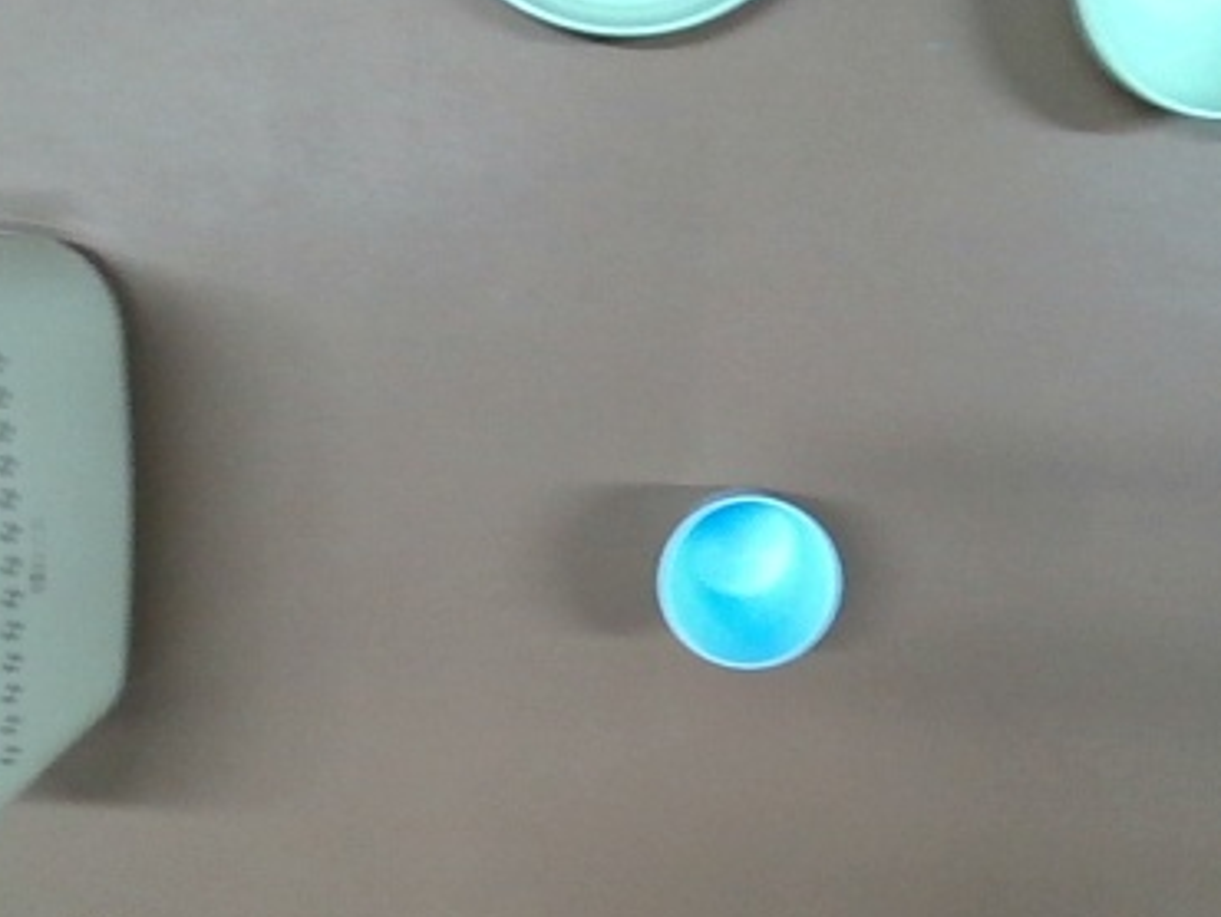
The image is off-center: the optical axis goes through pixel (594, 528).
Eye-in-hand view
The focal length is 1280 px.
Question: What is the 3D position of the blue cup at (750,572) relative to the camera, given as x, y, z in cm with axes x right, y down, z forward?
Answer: (7.7, 2.1, 63.1)

